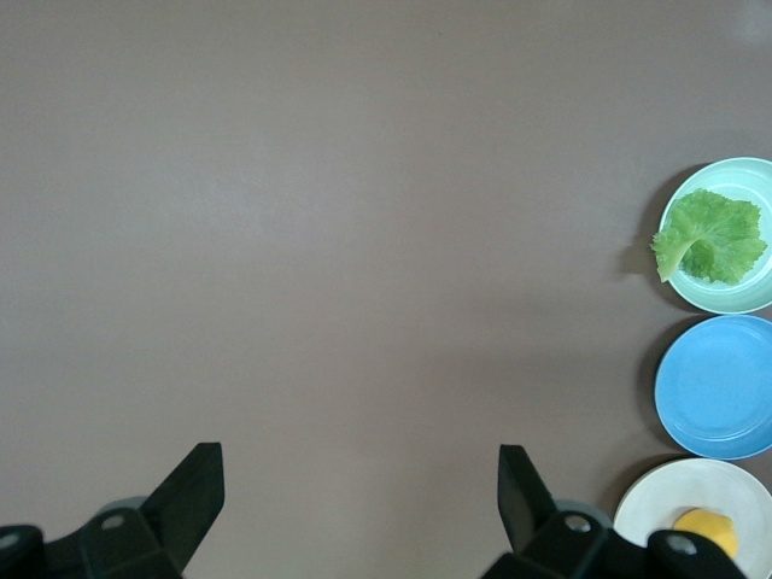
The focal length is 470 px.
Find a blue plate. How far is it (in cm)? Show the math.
Position in the image: (714, 374)
Edge pixels: (713, 319), (713, 457)
Size in pixels = 457 - 319 = 138 px
True size: about 19.1 cm
Distance = focal length * true size / size in pixels = 470 * 19.1 / 138 = 65.1 cm
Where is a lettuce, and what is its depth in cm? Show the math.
Position in the image: (708, 235)
Edge pixels: (707, 279), (711, 192)
Size in pixels = sqrt((711 - 707)^2 + (279 - 192)^2) = 87 px
True size: about 11.3 cm
Distance = focal length * true size / size in pixels = 470 * 11.3 / 87 = 61.0 cm
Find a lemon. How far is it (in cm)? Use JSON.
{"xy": [717, 527], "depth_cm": 61.5}
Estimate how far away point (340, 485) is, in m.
0.662
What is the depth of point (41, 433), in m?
0.662
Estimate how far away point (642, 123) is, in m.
0.603
